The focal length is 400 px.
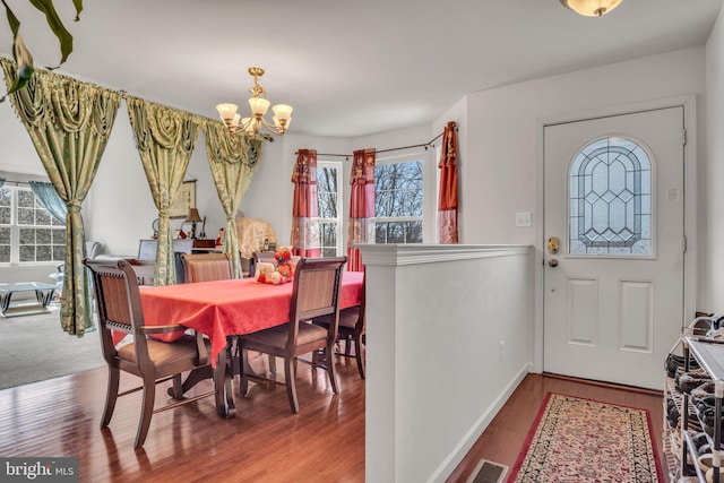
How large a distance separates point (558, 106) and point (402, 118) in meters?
1.73

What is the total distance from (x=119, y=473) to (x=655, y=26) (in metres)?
3.85

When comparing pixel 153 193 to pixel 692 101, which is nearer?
pixel 692 101

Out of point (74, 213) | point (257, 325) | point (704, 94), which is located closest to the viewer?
point (257, 325)

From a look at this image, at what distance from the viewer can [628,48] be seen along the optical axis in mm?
2760

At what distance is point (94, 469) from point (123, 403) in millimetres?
777

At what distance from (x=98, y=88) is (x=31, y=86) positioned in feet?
1.74

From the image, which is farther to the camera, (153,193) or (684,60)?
(153,193)

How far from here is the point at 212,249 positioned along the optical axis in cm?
493

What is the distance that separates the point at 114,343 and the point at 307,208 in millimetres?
2821

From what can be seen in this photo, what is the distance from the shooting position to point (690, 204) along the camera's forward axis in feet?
8.87

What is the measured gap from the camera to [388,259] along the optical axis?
1379 mm

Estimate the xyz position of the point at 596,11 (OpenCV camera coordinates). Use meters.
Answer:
(1.23, -1.21, 2.09)

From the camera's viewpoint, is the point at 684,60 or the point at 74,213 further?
the point at 74,213

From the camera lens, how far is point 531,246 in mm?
3234

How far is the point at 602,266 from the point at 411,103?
227 centimetres

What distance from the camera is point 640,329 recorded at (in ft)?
9.50

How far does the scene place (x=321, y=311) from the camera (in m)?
2.62

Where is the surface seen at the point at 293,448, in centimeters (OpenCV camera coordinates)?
(-35, 106, 203)

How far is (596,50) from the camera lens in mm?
2795

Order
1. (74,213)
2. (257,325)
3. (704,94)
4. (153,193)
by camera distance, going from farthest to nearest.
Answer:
(153,193) → (74,213) → (704,94) → (257,325)

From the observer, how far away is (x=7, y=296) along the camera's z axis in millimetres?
5445

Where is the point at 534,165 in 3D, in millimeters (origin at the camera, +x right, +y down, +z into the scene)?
(1424, -626, 3283)
